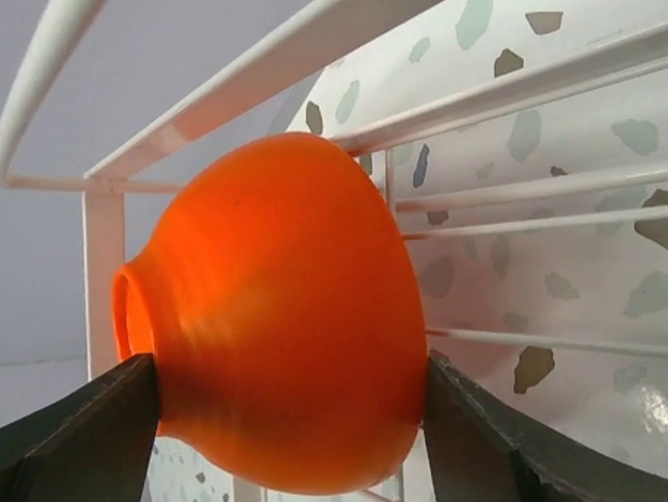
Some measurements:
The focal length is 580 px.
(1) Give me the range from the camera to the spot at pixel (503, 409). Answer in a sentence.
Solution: Along the camera's viewing axis, the spot at pixel (503, 409) is 10.3 cm out.
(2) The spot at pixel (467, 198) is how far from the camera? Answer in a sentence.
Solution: The spot at pixel (467, 198) sits 20.0 cm from the camera.
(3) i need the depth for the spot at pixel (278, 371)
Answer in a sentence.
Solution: The spot at pixel (278, 371) appears at a camera distance of 12.6 cm.
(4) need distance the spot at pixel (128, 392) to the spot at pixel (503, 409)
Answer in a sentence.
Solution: The spot at pixel (128, 392) and the spot at pixel (503, 409) sit about 7.5 cm from each other.
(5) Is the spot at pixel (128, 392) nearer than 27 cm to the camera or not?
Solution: yes
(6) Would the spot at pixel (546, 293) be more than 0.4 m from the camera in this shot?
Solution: no
